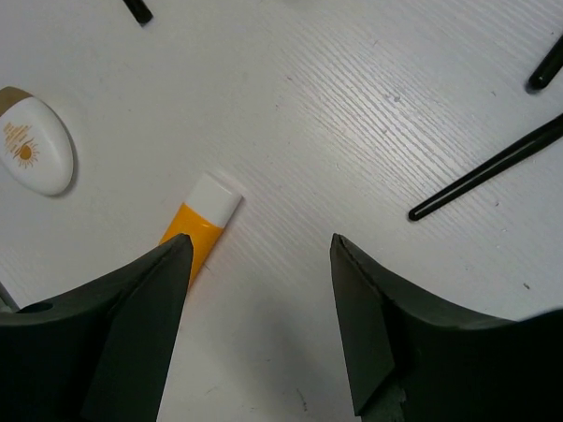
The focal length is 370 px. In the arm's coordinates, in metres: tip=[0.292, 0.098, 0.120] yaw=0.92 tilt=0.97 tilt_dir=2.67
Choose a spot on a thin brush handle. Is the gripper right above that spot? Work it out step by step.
Thin brush handle: at (544, 136)
Spot straight below the gripper: (305, 237)
Gap right in the image ≈ 0.142 m
Gap up in the image ≈ 0.061 m
Image right, in the arm's axes = (cos(yaw), sin(yaw)) = (cos(0.92), sin(0.92)) = (0.606, 0.796)
Image up, in the arm's axes = (-sin(yaw), cos(yaw)) = (-0.796, 0.606)
Move = gap right * image right + gap up * image up = 0.142 * (0.606, 0.796) + 0.061 * (-0.796, 0.606) = (0.037, 0.150) m
Target = tip + move = (0.292, 0.098) + (0.037, 0.150) = (0.329, 0.248) m
Distance to move = sqrt(0.037^2 + 0.150^2) = 0.154 m
Lined up (within 0.02 m)? 0.154 >= 0.02, so no
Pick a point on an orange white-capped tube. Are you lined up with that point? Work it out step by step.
Orange white-capped tube: at (202, 218)
Spot straight below the gripper: (305, 237)
Gap right in the image ≈ -0.069 m
Gap up in the image ≈ 0.011 m
Image right, in the arm's axes = (cos(yaw), sin(yaw)) = (cos(0.92), sin(0.92)) = (0.606, 0.796)
Image up, in the arm's axes = (-sin(yaw), cos(yaw)) = (-0.796, 0.606)
Move = gap right * image right + gap up * image up = -0.069 * (0.606, 0.796) + 0.011 * (-0.796, 0.606) = (-0.051, -0.048) m
Target = tip + move = (0.292, 0.098) + (-0.051, -0.048) = (0.241, 0.050) m
Distance to move = sqrt((-0.051)^2 + (-0.048)^2) = 0.070 m
Lined up (within 0.02 m)? 0.070 >= 0.02, so no
